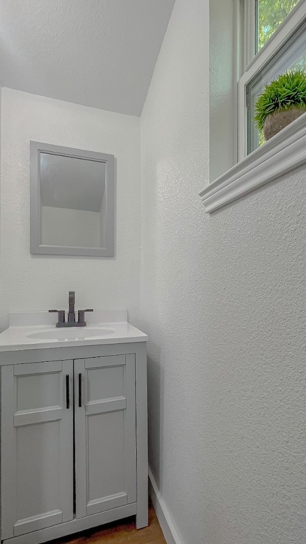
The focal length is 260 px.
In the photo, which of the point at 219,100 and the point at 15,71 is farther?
the point at 15,71

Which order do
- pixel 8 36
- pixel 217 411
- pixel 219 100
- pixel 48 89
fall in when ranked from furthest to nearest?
1. pixel 48 89
2. pixel 8 36
3. pixel 219 100
4. pixel 217 411

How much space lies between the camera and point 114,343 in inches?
46.1

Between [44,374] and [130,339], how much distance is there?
383 millimetres

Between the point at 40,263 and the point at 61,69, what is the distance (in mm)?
1060

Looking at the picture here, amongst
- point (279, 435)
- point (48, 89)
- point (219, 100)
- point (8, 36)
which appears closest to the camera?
point (279, 435)

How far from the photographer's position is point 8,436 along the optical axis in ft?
3.36

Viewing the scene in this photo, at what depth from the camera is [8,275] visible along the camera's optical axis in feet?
5.15

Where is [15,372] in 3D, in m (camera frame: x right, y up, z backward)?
(-0.55, -0.41, -1.04)

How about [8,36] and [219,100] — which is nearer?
[219,100]

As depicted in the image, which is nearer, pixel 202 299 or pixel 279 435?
pixel 279 435

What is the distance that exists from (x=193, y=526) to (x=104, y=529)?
55 centimetres

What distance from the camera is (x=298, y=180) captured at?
1.65 feet

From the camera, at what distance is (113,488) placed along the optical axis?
1.12 meters

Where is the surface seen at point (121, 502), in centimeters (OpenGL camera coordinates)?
(-14, -104, -112)

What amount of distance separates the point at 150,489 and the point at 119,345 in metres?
0.86

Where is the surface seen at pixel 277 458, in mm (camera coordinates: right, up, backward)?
(259, -388, -505)

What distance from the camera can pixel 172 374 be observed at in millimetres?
1119

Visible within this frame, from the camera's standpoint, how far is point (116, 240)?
69.9 inches

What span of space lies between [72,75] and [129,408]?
1.77 metres

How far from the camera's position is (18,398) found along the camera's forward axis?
1.05m

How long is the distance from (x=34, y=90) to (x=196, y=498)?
7.15 ft

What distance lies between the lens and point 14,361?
1045 millimetres
